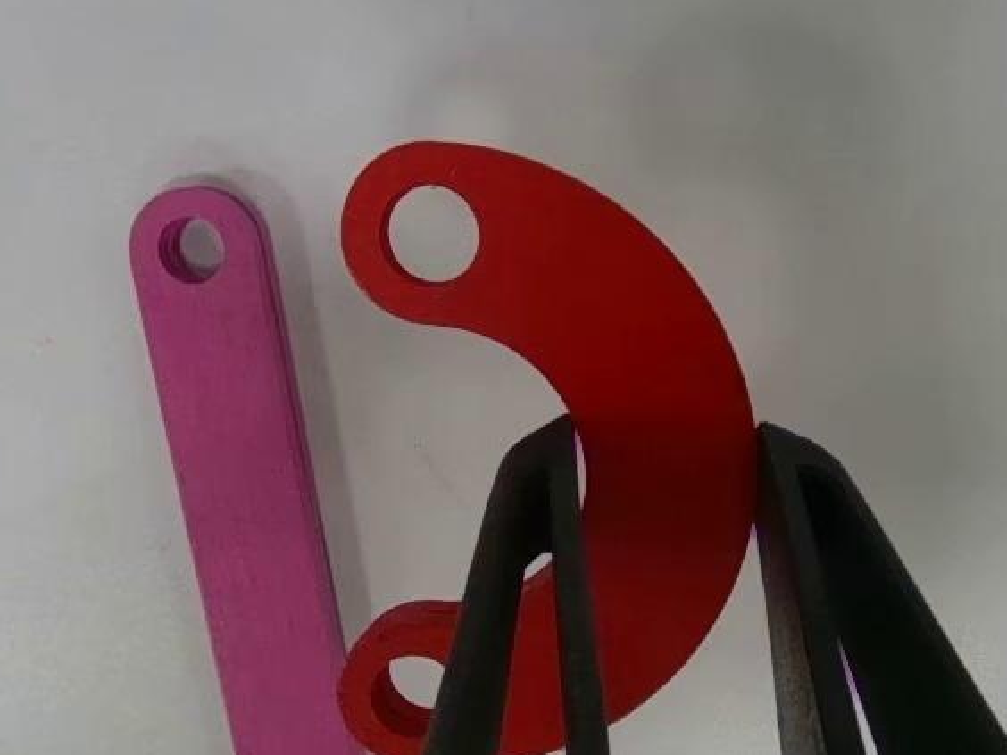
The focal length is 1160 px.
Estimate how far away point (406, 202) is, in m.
0.159
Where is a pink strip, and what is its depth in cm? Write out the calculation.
Location: (215, 322)
Endpoints: (206, 610), (330, 584)
Span in pixels = sqrt((330 - 206)^2 + (610 - 584)^2) = 127 px
Real span ≈ 1.9 cm
Depth = focal length * real span / span in pixels = 1160 * 1.9 / 127 = 17.4 cm
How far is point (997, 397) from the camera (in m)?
0.167
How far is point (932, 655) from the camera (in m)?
0.095
